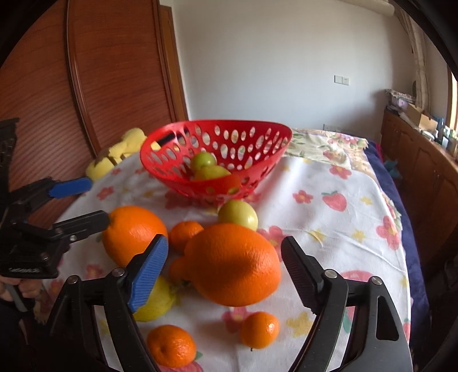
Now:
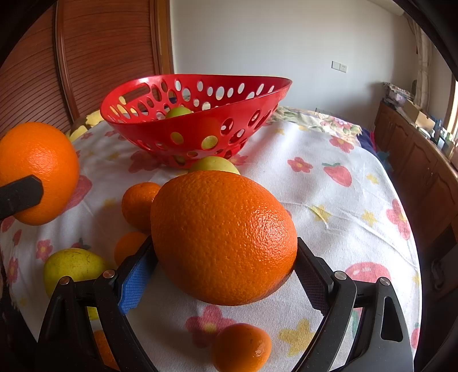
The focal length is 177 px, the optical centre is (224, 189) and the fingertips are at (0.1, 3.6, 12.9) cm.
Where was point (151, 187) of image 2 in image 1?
[193, 225]
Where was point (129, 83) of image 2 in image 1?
[156, 131]
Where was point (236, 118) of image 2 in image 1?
[251, 175]
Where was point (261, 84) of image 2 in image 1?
[269, 128]
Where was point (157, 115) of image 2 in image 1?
[184, 159]
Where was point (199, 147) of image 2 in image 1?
[225, 194]
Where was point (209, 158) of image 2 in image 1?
[232, 202]
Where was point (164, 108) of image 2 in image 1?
[189, 151]
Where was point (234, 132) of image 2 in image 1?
[250, 183]
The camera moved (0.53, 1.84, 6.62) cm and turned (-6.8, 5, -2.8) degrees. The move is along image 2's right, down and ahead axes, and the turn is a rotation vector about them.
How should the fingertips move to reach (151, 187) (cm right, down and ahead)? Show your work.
Match in image 1: (193, 225)
Lens distortion: too large to triangulate
Depth ≈ 14.3 cm
Right of the camera ≈ -6.3 cm
Down from the camera ≈ -0.2 cm
From the fingertips = (right, down, depth) − fingertips = (-6.3, -0.2, 14.3) − (0.1, 3.6, 12.9) = (-6.4, -3.8, 1.4) cm
Would closing now pinch that exact spot? no
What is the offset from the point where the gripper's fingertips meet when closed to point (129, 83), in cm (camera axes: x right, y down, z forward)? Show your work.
Match in image 1: (156, 131)
Lens distortion: too large to triangulate
Depth ≈ 21.3 cm
Right of the camera ≈ -15.1 cm
Down from the camera ≈ -16.8 cm
From the fingertips = (right, down, depth) − fingertips = (-15.1, -16.8, 21.3) − (0.1, 3.6, 12.9) = (-15.2, -20.4, 8.4) cm
Would closing now pinch that exact spot? no
